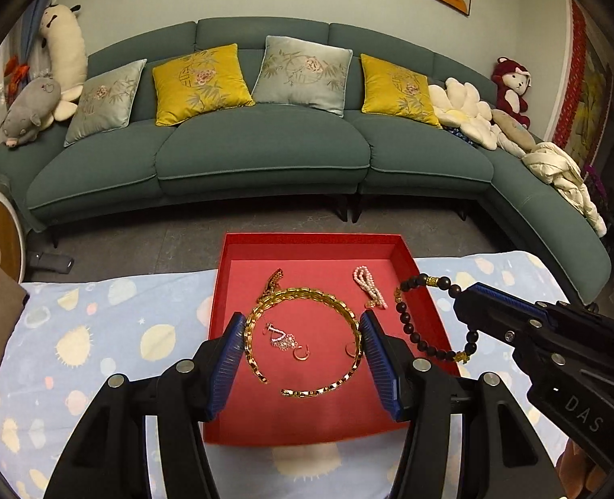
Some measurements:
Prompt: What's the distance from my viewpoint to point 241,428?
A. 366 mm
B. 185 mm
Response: B.

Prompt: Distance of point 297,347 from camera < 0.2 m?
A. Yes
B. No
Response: B.

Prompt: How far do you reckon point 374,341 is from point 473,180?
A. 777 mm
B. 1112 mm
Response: B.

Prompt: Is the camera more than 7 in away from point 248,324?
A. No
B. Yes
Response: A.

